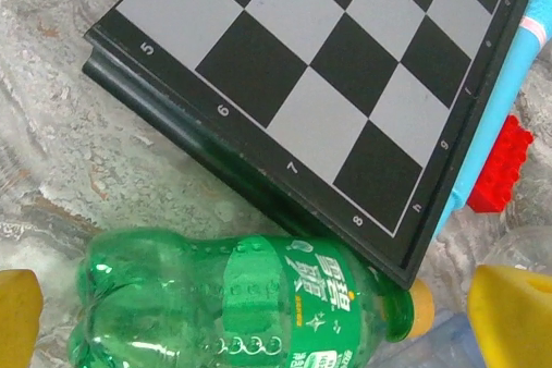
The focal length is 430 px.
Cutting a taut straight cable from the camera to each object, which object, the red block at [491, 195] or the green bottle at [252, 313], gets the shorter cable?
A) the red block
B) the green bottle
B
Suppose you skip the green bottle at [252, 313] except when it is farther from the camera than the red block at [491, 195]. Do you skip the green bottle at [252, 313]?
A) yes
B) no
A
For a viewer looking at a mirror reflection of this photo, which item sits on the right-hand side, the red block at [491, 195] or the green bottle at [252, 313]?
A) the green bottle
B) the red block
A
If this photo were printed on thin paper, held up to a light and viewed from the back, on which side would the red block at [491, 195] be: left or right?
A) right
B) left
B
